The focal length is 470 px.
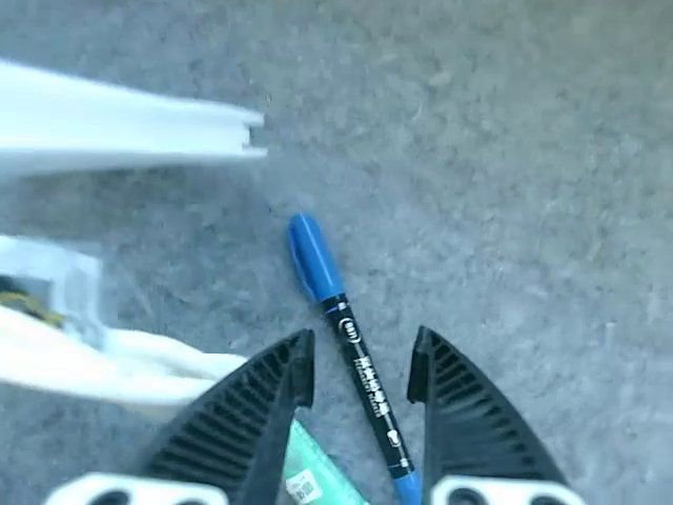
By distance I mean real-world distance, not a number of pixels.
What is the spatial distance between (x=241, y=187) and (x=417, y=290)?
9.5 centimetres

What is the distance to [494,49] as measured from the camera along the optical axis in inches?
9.29

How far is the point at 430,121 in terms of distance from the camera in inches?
8.95

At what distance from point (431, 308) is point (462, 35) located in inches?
5.48

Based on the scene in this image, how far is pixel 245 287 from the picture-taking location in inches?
8.27

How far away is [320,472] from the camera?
0.594ft

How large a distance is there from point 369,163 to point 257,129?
0.057 m

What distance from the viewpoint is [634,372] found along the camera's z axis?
0.196 m

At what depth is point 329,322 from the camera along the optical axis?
0.204 m

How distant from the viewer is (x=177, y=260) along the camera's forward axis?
0.703 feet

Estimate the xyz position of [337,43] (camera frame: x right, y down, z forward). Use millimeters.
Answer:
(-7, -106, 241)

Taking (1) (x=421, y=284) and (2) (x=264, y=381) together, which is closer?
(2) (x=264, y=381)

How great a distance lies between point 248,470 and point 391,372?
12.3 cm

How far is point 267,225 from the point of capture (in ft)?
0.712

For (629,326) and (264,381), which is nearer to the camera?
(264,381)

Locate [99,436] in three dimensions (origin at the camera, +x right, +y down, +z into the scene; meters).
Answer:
(-0.104, 0.076, 0.197)
